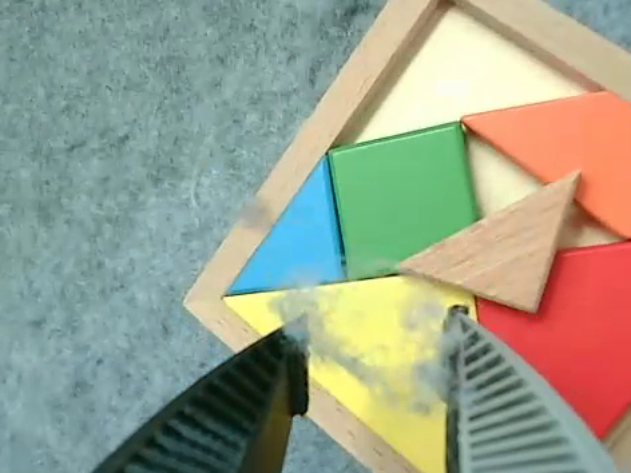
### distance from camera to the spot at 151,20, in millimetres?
About 188 mm.

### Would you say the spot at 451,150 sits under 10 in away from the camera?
Yes

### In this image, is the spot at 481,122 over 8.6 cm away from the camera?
Yes

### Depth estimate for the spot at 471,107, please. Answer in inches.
Around 6.1 in.

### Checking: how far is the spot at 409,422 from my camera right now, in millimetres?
It's 150 mm away.

